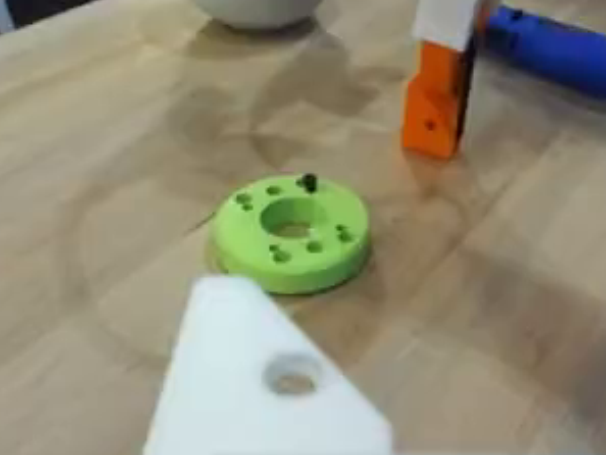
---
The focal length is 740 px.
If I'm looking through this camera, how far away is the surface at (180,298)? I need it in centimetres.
40.8cm.
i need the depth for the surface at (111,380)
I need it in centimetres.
36.8cm.
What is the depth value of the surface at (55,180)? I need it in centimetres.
49.6cm.
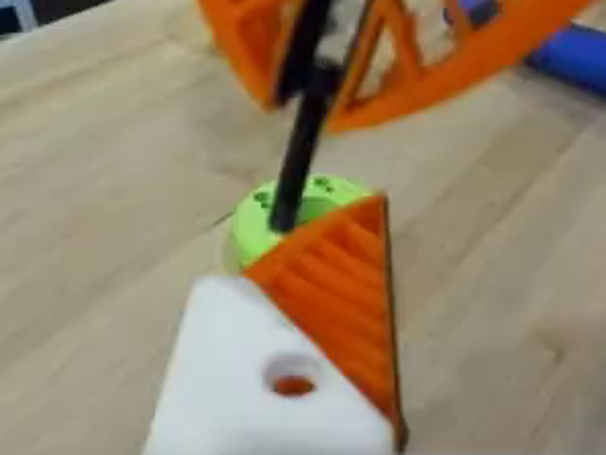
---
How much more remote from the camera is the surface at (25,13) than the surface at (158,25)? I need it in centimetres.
84.6cm.
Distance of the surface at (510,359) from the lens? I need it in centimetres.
36.8cm.
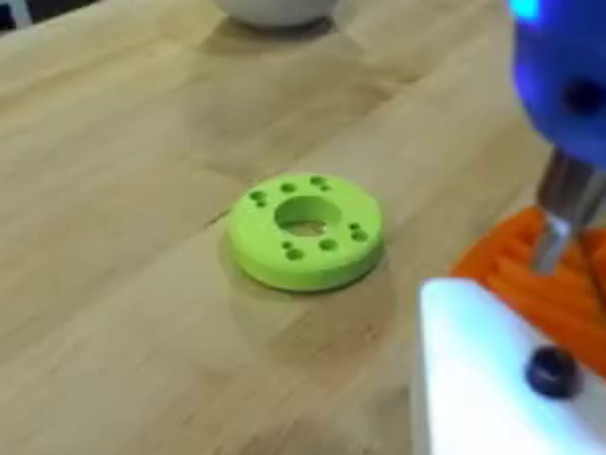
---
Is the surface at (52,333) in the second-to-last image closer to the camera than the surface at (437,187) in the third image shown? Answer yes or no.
Yes.
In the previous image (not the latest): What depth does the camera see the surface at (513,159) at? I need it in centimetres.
50.8cm.
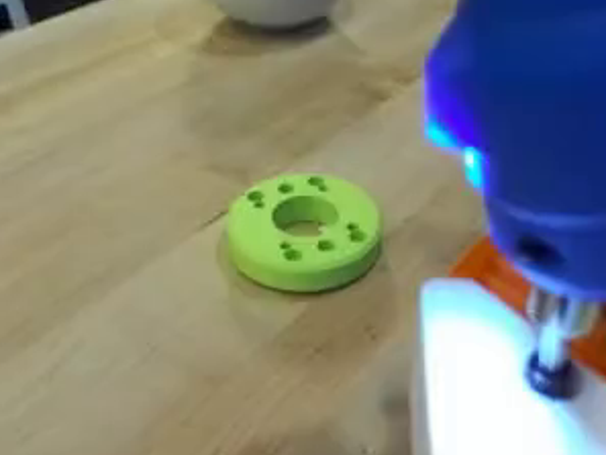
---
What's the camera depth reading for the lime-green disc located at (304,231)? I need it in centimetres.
44.1cm.
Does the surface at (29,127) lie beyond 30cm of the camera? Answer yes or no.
Yes.
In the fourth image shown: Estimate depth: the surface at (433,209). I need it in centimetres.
46.5cm.
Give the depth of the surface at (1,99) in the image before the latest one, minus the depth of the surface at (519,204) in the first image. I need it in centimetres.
11.1cm.
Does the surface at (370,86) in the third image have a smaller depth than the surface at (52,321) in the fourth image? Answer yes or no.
No.
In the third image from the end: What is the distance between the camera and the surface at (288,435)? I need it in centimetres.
10.4cm.
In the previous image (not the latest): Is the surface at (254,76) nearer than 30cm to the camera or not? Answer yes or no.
No.
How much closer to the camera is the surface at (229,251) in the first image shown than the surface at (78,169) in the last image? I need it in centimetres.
9.3cm.
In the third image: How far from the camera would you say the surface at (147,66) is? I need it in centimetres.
61.5cm.
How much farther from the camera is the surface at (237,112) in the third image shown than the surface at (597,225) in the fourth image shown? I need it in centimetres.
44.6cm.
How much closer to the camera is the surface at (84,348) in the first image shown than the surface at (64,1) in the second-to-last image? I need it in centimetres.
259.7cm.
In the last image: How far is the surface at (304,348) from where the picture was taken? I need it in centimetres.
37.9cm.
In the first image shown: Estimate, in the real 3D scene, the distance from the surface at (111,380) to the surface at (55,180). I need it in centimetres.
17.7cm.
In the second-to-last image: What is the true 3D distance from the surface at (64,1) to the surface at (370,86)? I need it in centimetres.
269.5cm.
